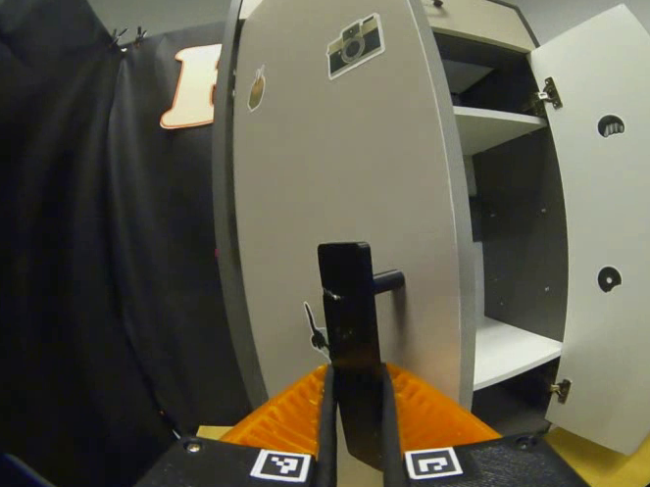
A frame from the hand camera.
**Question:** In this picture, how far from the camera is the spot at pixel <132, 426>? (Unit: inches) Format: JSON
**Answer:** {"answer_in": 22.6}

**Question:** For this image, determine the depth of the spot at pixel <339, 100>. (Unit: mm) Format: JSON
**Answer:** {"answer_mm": 164}

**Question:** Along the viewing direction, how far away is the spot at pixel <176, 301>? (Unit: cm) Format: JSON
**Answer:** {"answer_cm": 74.6}

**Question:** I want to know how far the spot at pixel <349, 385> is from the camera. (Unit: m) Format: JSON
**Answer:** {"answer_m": 0.120}

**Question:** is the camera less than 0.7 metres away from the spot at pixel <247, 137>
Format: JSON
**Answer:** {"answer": true}

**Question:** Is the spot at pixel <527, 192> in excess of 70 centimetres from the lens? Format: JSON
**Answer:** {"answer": false}

